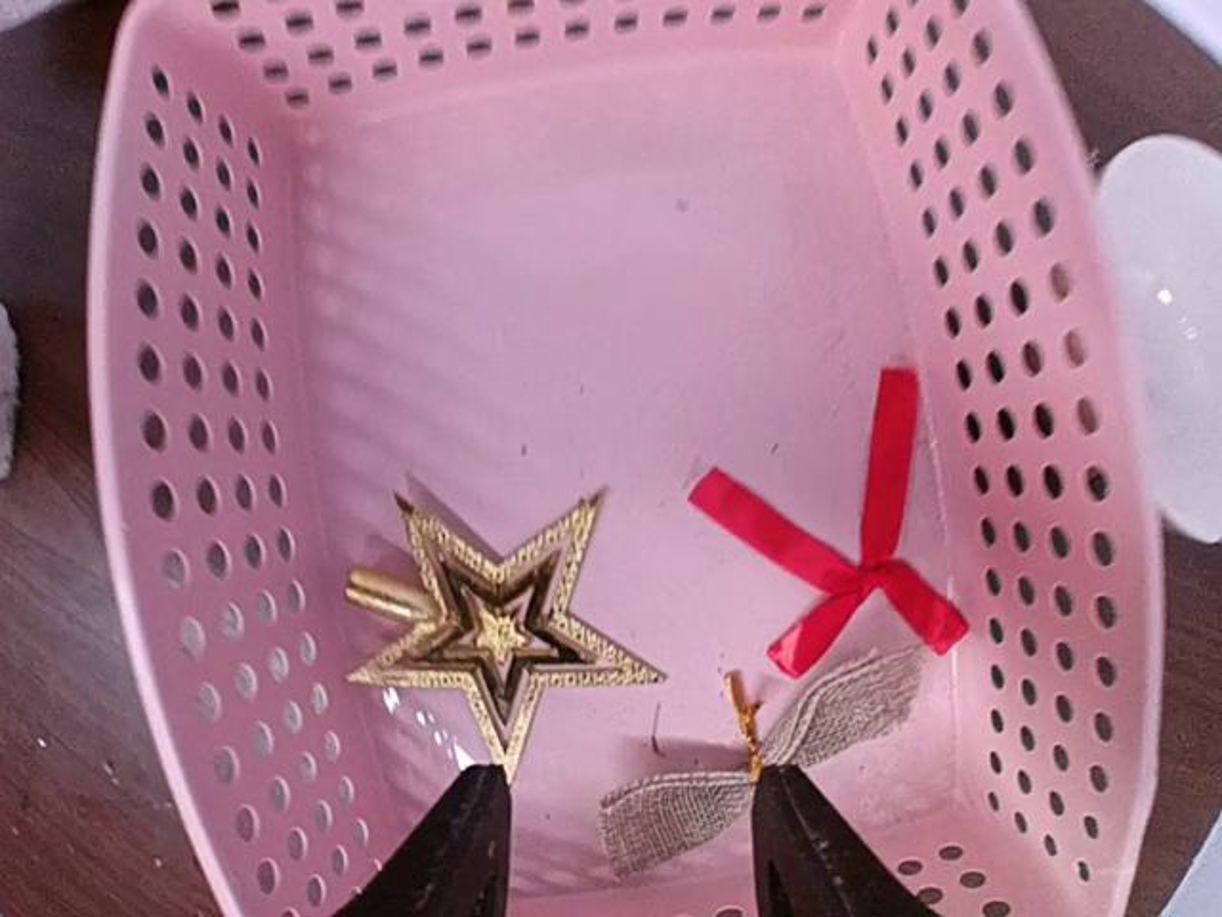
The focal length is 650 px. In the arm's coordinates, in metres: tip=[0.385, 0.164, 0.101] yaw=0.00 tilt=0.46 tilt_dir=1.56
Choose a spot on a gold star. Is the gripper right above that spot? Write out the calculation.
Gold star: pixel (499, 635)
Spot straight below the gripper: (628, 656)
Gap right in the picture ~ -0.037 m
Gap up in the picture ~ 0.007 m
Picture right, in the arm's axes = (cos(yaw), sin(yaw)) = (cos(0.00), sin(0.00)) = (1.000, 0.000)
Picture up, in the arm's axes = (-sin(yaw), cos(yaw)) = (0.000, 1.000)
Move = gap right * picture right + gap up * picture up = -0.037 * (1.000, 0.000) + 0.007 * (0.000, 1.000) = (-0.037, 0.007) m
New position = tip + move = (0.385, 0.164) + (-0.037, 0.007) = (0.348, 0.171) m
Distance to move = sqrt((-0.037)**2 + 0.007**2) = 0.038 m
Lined up (within 0.02 m)? 0.038 >= 0.02, so no
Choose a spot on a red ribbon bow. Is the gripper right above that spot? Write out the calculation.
Red ribbon bow: pixel (718, 495)
Spot straight below the gripper: (628, 656)
Gap right in the picture ~ 0.027 m
Gap up in the picture ~ 0.046 m
Picture right, in the arm's axes = (cos(yaw), sin(yaw)) = (cos(0.00), sin(0.00)) = (1.000, 0.000)
Picture up, in the arm's axes = (-sin(yaw), cos(yaw)) = (0.000, 1.000)
Move = gap right * picture right + gap up * picture up = 0.027 * (1.000, 0.000) + 0.046 * (0.000, 1.000) = (0.027, 0.046) m
New position = tip + move = (0.385, 0.164) + (0.027, 0.046) = (0.412, 0.210) m
Distance to move = sqrt(0.027**2 + 0.046**2) = 0.053 m
Lined up (within 0.02 m)? 0.053 >= 0.02, so no
